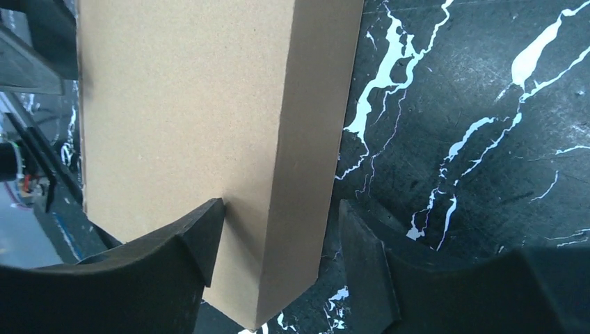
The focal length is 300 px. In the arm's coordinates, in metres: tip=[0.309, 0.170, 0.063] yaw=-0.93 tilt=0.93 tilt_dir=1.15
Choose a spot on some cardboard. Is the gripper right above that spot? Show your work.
Cardboard: pixel (216, 76)
Where the gripper would land: (279, 205)
Offset right in the image ~ -0.026 m
Offset up in the image ~ 0.063 m
Image right, in the arm's axes = (cos(yaw), sin(yaw)) = (cos(-0.93), sin(-0.93)) = (0.598, -0.802)
Image up, in the arm's axes = (-sin(yaw), cos(yaw)) = (0.802, 0.598)
Move = offset right * image right + offset up * image up = -0.026 * (0.598, -0.802) + 0.063 * (0.802, 0.598) = (0.035, 0.059) m
New position = tip + move = (0.309, 0.170) + (0.035, 0.059) = (0.344, 0.229) m
Distance to move = sqrt(0.035**2 + 0.059**2) = 0.069 m
Lined up (within 0.02 m)? 0.069 >= 0.02, so no
